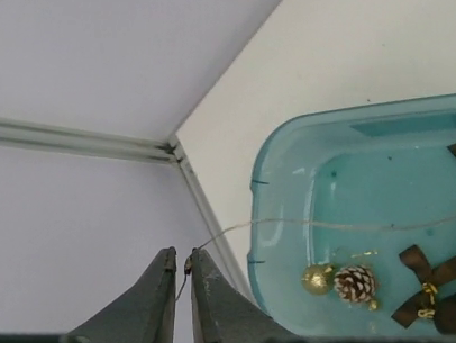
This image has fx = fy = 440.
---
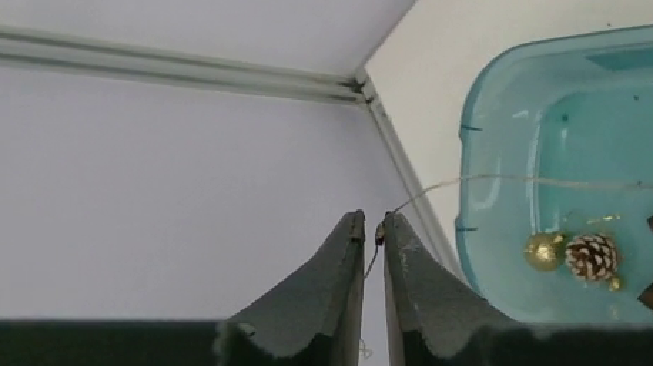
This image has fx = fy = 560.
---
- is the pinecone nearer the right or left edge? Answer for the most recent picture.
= right
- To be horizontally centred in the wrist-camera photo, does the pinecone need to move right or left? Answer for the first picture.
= left
